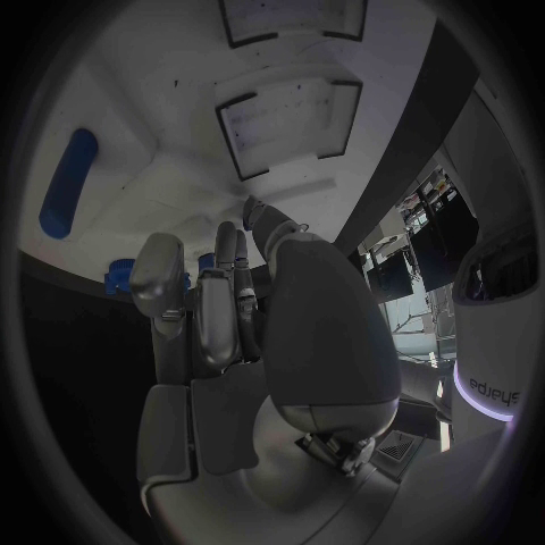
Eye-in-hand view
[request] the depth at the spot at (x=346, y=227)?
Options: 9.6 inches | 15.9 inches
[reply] 9.6 inches
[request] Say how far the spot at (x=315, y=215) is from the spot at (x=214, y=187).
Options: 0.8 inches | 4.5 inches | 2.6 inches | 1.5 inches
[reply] 4.5 inches
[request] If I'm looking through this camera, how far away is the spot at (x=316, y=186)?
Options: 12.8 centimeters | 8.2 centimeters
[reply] 12.8 centimeters
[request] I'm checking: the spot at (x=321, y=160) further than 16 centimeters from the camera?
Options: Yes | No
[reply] No
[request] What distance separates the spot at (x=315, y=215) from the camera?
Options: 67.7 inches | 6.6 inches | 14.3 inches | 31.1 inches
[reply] 6.6 inches
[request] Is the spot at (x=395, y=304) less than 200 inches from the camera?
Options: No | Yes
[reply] Yes
